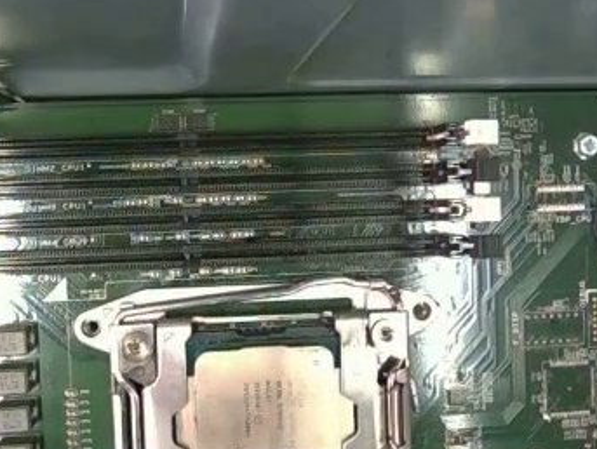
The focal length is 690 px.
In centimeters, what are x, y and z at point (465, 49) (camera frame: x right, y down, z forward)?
(3.7, -3.9, 15.7)

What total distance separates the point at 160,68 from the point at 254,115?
0.103 ft

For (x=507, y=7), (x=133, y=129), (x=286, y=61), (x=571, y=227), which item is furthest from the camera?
(x=571, y=227)

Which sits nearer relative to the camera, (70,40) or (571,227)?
(70,40)

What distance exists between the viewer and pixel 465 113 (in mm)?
206

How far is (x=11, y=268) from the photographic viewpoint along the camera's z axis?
7.29 inches

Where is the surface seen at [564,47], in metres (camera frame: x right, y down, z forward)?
(0.060, -0.040, 0.160)

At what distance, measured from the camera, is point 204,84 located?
7.26 inches

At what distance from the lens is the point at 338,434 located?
0.196m

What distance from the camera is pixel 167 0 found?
0.121 metres

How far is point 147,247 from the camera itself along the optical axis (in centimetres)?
19.1

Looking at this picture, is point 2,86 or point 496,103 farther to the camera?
point 496,103

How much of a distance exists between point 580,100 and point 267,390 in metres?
0.127

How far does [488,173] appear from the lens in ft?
0.628

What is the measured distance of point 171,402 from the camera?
0.188 metres

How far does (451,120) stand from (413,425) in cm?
9.0

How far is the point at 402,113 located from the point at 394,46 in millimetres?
52

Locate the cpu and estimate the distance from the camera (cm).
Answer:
(263, 409), 19.1 cm
